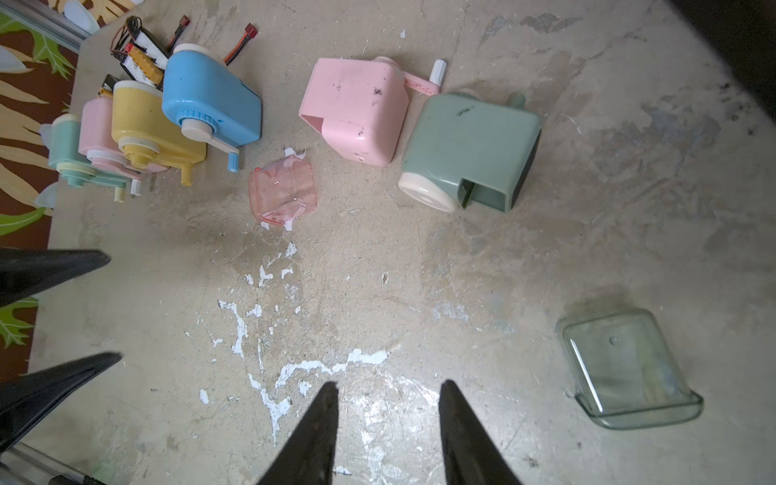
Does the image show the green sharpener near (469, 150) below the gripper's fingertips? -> no
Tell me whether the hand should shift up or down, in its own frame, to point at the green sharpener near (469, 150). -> up
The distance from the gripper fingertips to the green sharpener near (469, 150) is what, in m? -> 0.14
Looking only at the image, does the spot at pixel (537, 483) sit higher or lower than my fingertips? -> lower
